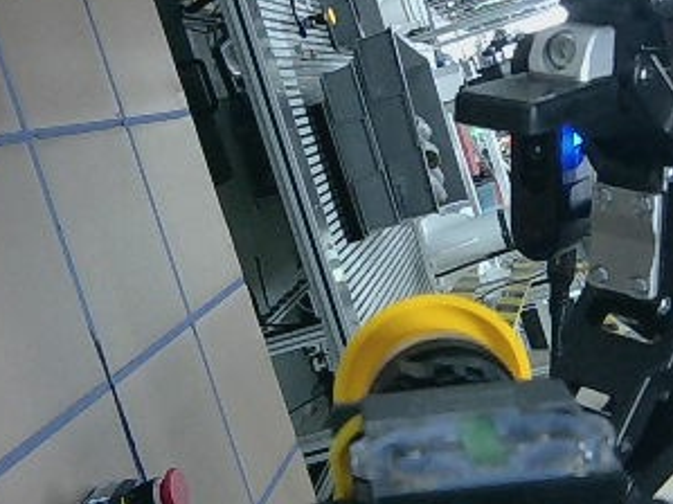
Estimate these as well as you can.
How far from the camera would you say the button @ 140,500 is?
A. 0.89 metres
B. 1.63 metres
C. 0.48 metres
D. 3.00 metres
A
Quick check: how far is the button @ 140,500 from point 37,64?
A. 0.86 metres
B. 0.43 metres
B
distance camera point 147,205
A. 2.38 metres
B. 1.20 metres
B
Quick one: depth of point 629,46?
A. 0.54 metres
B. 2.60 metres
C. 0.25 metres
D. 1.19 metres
C
